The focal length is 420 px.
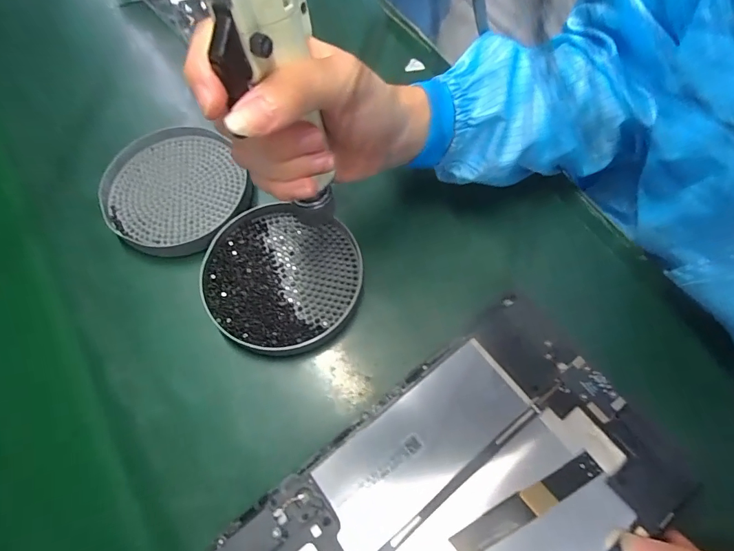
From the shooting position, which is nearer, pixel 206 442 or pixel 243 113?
pixel 243 113

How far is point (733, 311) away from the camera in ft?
0.84

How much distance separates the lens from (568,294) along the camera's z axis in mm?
338

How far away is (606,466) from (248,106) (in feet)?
0.91

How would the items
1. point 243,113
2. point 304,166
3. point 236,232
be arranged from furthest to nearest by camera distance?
point 236,232
point 304,166
point 243,113

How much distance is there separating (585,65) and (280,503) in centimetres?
35.3

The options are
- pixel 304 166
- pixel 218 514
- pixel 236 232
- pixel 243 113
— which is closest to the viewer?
pixel 243 113

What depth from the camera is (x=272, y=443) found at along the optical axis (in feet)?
0.90

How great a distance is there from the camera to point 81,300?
31.6 centimetres

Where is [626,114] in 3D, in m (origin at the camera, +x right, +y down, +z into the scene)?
(0.190, -0.118, 0.308)

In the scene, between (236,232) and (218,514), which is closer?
(218,514)

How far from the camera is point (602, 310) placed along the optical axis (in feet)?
1.05

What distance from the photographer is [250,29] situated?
0.17m

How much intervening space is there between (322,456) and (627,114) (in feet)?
1.04

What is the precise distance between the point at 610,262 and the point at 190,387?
328mm

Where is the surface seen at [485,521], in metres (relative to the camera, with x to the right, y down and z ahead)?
(0.067, 0.138, 0.236)

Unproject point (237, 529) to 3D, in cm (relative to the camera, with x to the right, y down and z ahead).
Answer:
(-7.2, 14.0, 23.2)

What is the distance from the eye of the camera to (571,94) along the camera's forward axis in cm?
30.0

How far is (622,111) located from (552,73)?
0.06 m

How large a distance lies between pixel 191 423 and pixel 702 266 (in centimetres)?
34.6

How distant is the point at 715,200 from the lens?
249mm

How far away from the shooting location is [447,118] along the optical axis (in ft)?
0.90
